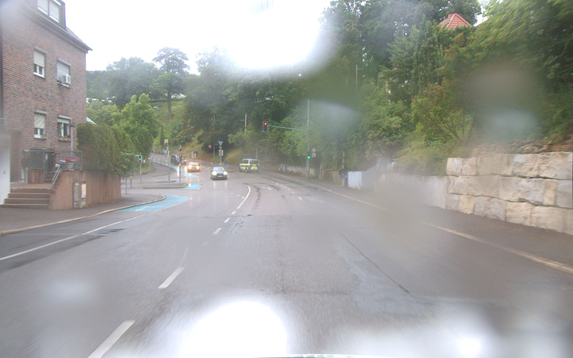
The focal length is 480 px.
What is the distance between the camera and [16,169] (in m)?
21.3

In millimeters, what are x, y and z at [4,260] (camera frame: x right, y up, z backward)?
(-5250, -1477, -8825)

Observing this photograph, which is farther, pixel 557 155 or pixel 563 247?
pixel 557 155

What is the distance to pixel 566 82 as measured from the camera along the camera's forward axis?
16.0 meters

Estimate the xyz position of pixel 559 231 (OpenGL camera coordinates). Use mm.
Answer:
(6791, -1322, -12186)

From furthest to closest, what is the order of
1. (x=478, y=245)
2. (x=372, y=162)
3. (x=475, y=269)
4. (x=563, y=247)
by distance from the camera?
1. (x=372, y=162)
2. (x=478, y=245)
3. (x=563, y=247)
4. (x=475, y=269)

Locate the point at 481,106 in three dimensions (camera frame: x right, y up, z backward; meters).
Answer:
(7.64, 2.67, -19.32)

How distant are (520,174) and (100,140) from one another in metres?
18.1

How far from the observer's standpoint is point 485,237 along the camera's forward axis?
1174 cm

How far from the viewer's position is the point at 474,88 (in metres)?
19.3

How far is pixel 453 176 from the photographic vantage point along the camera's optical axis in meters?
19.6

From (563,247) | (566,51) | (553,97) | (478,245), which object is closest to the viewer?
(563,247)

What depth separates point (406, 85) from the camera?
42704 mm

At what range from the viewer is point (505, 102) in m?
18.0

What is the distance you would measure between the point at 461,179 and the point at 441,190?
201cm

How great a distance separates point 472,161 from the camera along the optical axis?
59.3 feet

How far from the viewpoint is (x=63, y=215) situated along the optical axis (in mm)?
18386

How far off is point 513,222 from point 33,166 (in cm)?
2044

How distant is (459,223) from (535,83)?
704cm

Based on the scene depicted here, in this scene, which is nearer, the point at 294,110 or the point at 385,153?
the point at 385,153

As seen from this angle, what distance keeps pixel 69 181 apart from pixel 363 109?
70.9 feet

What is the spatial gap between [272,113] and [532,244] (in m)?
69.4

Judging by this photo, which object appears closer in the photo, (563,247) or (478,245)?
(563,247)
